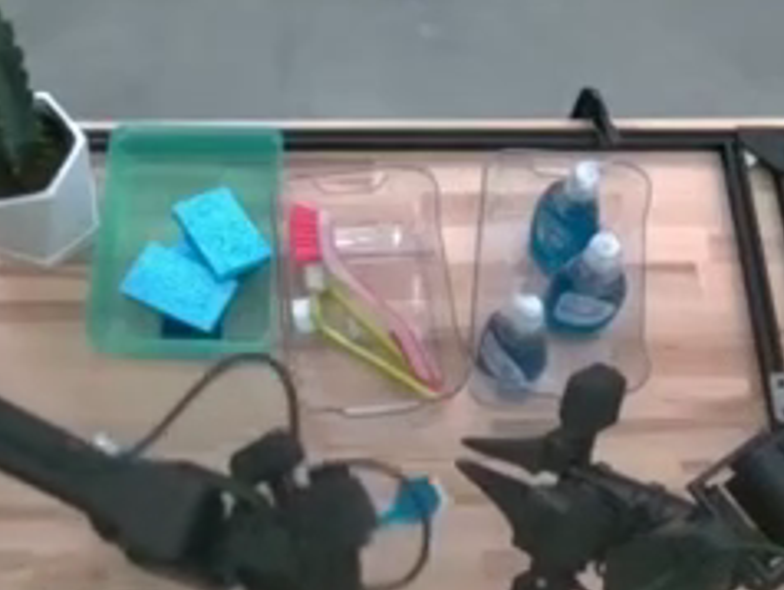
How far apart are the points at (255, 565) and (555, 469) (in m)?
0.22
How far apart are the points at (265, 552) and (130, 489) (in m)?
0.10
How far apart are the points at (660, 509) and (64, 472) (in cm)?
39.9
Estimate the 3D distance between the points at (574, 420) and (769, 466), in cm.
12.5
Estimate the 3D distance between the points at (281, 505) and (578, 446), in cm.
23.9
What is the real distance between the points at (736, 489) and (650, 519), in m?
0.06
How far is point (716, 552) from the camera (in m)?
0.61
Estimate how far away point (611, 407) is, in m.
0.73
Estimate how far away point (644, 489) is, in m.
0.72
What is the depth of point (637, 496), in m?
0.71
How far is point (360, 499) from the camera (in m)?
0.81
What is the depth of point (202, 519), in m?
0.74
